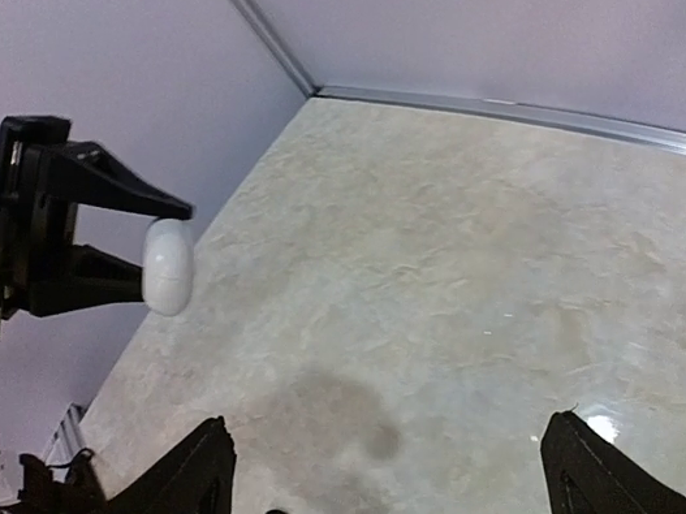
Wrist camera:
Move the jaws to point at the white earbud at <168, 242>: how far each way (inches)? Use a full sentence.
Answer:
In its own frame, the gripper should go toward the white earbud at <168, 242> by 3.7 inches left and 0.1 inches up.
The white earbud at <168, 242>: still ahead of the fingertips after they advance 1.9 inches in the direction they face?
Answer:
yes
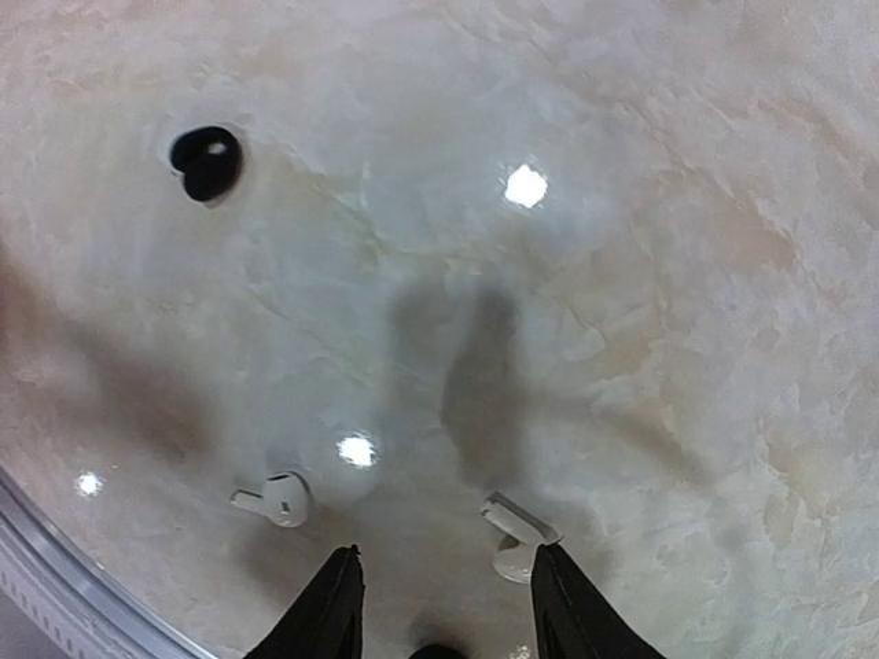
Move the jaws to point at the black earbud at <206, 154>: how far each way (inches)? Use a full sentence.
Answer:
In its own frame, the gripper should go toward the black earbud at <206, 154> by 3.0 inches left and 3.3 inches up.
The black earbud at <206, 154>: still ahead of the fingertips after they advance 6.2 inches in the direction they face?
Answer:
no
